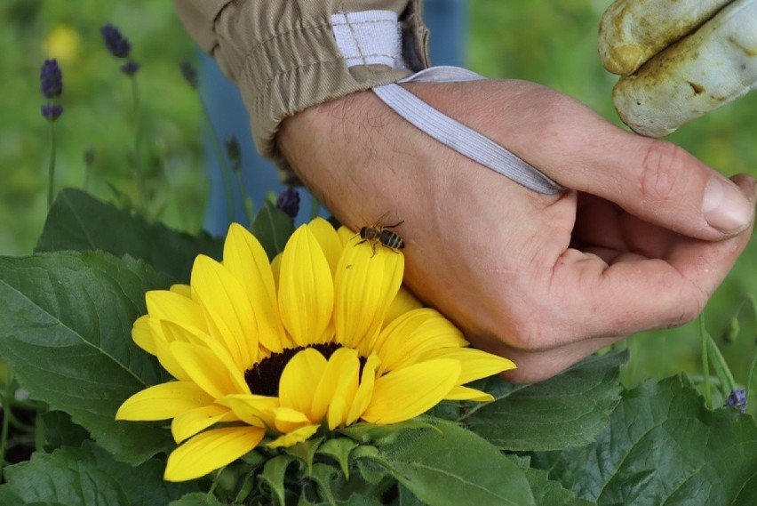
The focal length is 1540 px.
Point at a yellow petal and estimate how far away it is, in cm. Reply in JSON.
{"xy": [255, 283], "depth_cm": 44.4}
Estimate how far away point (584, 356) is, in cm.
46.9
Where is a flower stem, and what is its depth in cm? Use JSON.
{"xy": [137, 145], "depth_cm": 57.2}
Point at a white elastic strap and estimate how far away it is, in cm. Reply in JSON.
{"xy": [460, 131], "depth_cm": 45.3}
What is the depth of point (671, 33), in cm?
41.6
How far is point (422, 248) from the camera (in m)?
0.461
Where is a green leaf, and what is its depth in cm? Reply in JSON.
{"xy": [121, 235], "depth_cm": 51.8}
